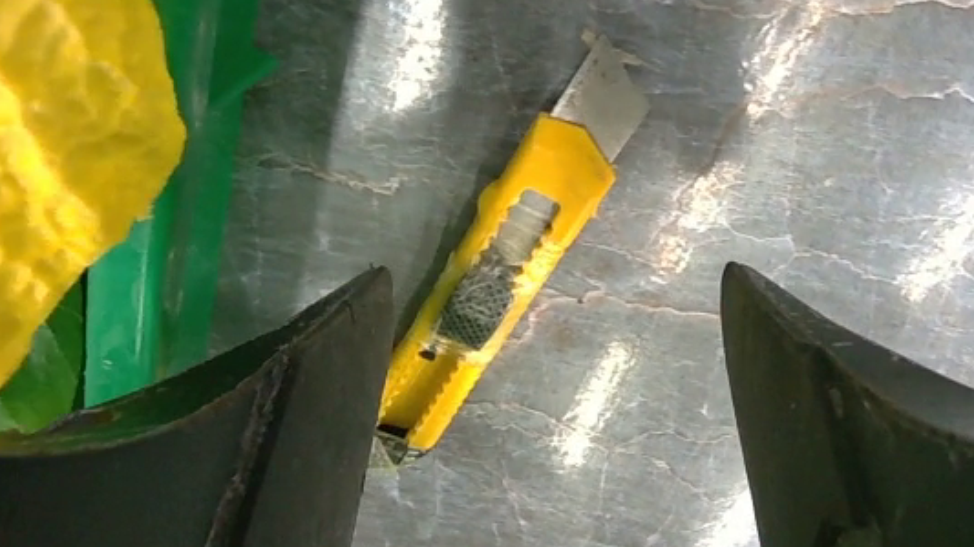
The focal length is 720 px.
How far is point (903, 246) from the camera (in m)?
0.18
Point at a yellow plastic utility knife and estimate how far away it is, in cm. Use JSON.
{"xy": [550, 189], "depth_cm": 16.2}
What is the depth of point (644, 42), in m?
0.15
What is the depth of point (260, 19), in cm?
15.6
